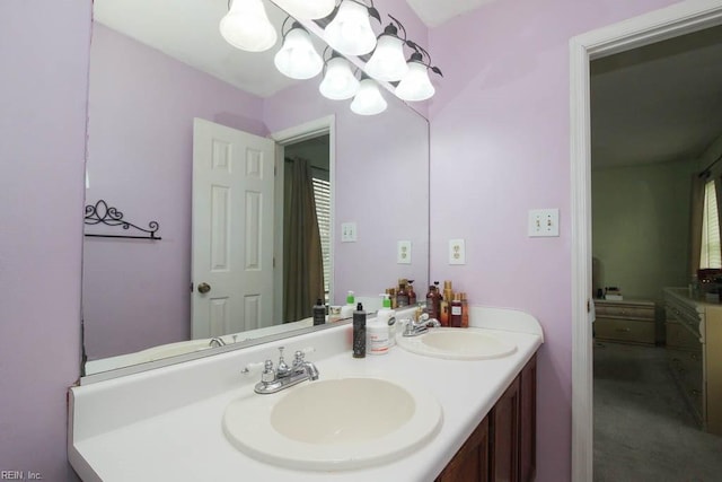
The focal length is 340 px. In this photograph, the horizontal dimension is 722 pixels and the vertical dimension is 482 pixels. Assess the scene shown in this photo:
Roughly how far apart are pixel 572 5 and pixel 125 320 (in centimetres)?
194

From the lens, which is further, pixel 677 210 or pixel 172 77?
pixel 677 210

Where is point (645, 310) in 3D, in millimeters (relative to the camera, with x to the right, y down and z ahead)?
(3510, 862, 4184)

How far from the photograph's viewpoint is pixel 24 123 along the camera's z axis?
0.57 meters

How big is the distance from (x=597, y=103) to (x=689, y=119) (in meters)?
1.07

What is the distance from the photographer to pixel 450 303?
5.24ft

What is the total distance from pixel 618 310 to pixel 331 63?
483cm

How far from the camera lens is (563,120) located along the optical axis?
1.42 m

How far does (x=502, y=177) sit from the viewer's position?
5.10ft

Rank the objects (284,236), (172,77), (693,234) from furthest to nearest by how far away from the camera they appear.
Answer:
(693,234) → (284,236) → (172,77)

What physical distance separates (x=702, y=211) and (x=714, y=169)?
570 mm

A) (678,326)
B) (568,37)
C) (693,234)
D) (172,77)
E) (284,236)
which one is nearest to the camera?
(172,77)

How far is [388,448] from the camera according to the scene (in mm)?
553

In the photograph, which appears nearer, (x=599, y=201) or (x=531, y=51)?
(x=531, y=51)

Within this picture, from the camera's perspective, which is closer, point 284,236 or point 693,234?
point 284,236

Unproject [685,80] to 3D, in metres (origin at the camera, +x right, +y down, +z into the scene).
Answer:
(2.36, -1.16, 2.47)

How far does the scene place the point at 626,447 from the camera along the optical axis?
1995 mm

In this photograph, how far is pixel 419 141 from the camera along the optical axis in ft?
5.78

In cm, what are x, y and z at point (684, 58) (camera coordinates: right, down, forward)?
(209, -118, 220)

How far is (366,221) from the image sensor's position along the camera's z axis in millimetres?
1540

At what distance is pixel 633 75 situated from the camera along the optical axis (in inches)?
95.0

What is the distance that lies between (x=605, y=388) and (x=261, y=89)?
11.4ft

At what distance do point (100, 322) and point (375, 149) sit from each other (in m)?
1.24
